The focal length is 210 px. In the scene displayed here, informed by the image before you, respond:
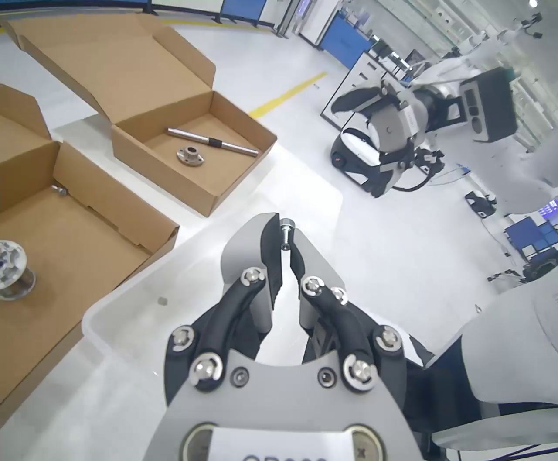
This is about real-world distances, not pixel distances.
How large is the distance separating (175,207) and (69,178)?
0.165 meters

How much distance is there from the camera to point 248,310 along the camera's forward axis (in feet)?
0.289

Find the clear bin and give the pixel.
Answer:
(144, 305)

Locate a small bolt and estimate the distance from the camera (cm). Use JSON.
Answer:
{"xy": [286, 231], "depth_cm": 13.2}

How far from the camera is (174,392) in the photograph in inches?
2.39

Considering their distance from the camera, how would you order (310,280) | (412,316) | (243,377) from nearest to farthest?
(243,377) < (310,280) < (412,316)

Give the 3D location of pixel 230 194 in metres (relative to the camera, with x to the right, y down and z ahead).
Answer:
(-0.104, -0.087, 0.488)

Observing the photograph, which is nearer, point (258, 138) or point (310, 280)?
point (310, 280)

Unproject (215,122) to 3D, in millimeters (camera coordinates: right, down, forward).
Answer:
(-175, -318, 594)

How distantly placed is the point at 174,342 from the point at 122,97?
0.492 meters

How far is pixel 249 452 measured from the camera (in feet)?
0.146

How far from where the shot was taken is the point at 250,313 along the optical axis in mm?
90

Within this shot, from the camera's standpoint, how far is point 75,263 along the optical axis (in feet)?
0.903

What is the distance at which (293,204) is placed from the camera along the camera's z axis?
59.0 cm

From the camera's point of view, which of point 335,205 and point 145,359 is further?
point 335,205

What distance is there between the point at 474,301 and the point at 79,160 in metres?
3.879

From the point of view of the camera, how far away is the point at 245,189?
1.725 feet

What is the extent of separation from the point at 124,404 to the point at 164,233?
0.214 meters

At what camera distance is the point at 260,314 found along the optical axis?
0.095m
